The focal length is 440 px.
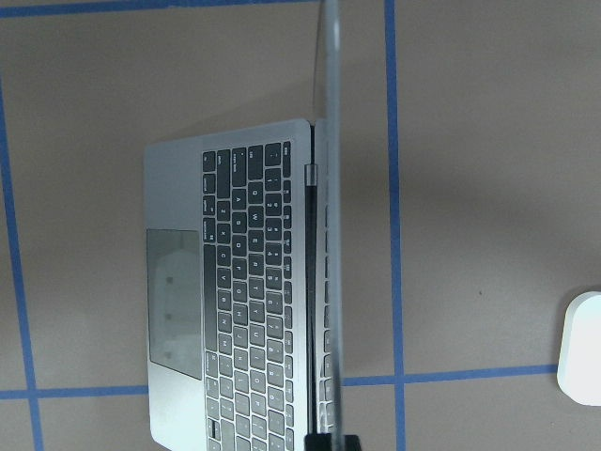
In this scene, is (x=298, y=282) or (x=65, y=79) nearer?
(x=298, y=282)

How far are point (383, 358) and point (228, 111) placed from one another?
29.4 centimetres

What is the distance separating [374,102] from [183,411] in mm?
344

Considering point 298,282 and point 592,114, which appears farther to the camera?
point 592,114

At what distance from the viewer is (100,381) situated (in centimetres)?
45.6

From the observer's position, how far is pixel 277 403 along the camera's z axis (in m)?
0.31

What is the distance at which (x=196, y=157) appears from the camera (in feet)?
1.25

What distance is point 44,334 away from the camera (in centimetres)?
45.4

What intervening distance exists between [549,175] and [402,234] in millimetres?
157

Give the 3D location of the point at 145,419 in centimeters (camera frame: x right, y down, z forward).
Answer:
(-16.3, 20.2, 45.7)

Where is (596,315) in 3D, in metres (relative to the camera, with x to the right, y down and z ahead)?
(0.294, 0.087, 0.430)

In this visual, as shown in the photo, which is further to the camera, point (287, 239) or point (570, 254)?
point (570, 254)

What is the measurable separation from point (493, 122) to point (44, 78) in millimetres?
451

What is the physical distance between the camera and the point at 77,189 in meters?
0.45

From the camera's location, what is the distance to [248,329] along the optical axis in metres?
0.34

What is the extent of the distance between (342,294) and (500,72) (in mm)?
269

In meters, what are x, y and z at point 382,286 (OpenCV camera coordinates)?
(0.083, 0.059, 0.439)

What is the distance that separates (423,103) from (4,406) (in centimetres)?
53.6

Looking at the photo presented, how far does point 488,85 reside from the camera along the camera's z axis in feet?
1.40

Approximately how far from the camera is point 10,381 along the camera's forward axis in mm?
456

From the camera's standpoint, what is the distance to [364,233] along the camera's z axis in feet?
1.43
